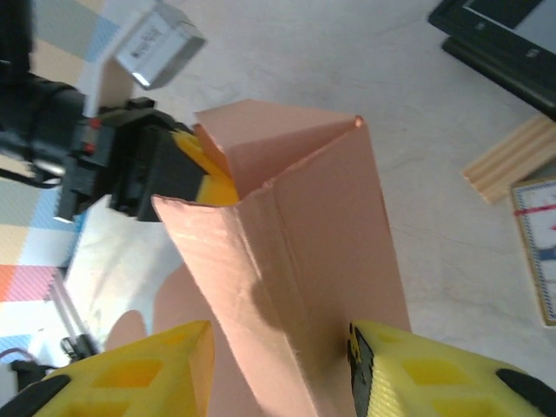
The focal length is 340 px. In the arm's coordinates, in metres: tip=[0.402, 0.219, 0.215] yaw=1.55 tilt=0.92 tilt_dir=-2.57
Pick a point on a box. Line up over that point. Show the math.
Box: pixel (304, 261)
Spot straight below the gripper: (444, 312)
Offset right in the image ≈ 0.017 m (as if seen from straight overhead; perspective puts the point's pixel left of the landing spot)
Offset up in the image ≈ 0.018 m
Image right, in the arm's axes = (cos(yaw), sin(yaw)) = (cos(1.55), sin(1.55)) = (0.021, 1.000)
Image up, in the arm's axes = (-sin(yaw), cos(yaw)) = (-1.000, 0.021)
Move = offset right × image right + offset up × image up = 0.017 × (0.021, 1.000) + 0.018 × (-1.000, 0.021) = (-0.018, 0.017) m
New position = tip + move = (0.402, 0.219) + (-0.018, 0.017) = (0.384, 0.236) m
Length of the move = √((-0.018)² + 0.017²) = 0.025 m
Lined up already (within 0.02 m)? 0.025 ≥ 0.02, so no
